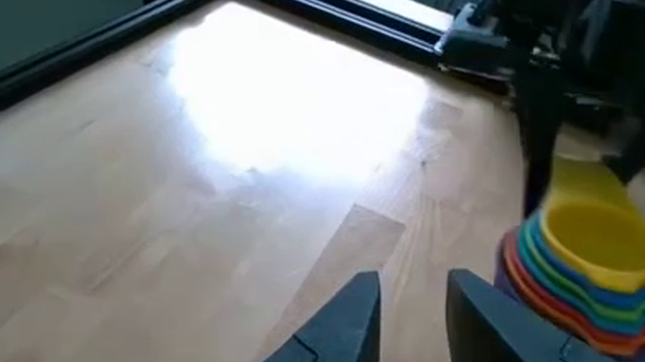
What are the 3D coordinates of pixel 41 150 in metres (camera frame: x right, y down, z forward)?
(-0.233, -0.025, 0.466)

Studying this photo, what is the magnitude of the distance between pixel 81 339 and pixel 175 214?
0.405ft

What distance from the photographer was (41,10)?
2525 millimetres

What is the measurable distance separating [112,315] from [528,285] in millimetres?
267

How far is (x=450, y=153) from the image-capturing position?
22.21 inches

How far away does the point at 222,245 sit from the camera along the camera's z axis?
41.5 cm

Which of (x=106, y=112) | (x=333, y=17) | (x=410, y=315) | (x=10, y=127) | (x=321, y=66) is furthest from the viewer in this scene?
(x=333, y=17)

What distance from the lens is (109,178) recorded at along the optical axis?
1.486 feet

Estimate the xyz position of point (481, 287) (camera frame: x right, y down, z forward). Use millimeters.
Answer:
(29, 19, 94)

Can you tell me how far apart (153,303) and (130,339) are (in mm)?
30

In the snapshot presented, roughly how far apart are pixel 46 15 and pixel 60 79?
226.3cm

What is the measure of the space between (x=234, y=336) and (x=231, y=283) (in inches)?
1.78

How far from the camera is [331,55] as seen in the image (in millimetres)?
685

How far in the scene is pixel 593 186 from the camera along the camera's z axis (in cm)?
25.9

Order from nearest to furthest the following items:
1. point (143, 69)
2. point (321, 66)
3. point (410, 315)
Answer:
1. point (410, 315)
2. point (143, 69)
3. point (321, 66)

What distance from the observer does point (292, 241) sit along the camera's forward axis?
0.431 m

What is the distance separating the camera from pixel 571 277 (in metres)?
0.213

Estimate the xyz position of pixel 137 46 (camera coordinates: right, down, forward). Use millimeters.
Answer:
(-204, -148, 619)

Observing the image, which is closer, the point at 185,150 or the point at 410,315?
the point at 410,315

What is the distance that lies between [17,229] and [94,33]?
0.267 meters

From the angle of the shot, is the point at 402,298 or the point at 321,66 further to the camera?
the point at 321,66

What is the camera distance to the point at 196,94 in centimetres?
56.8

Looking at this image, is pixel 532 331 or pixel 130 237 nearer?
pixel 532 331
